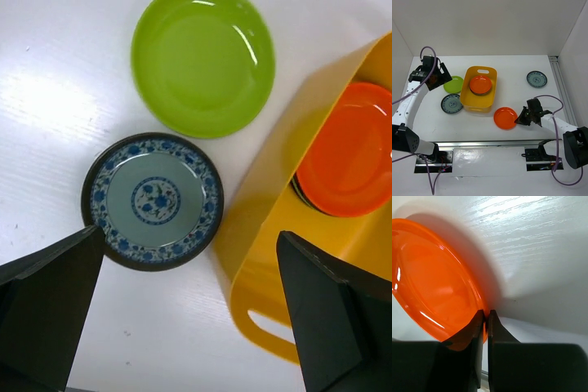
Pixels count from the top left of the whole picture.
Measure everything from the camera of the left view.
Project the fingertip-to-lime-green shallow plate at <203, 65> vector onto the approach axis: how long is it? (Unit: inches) Approx. 9.4 in
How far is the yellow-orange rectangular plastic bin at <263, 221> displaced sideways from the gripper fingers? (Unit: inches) 2.2 in right
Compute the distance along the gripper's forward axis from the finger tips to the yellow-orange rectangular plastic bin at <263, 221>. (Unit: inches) Approx. 2.7 in
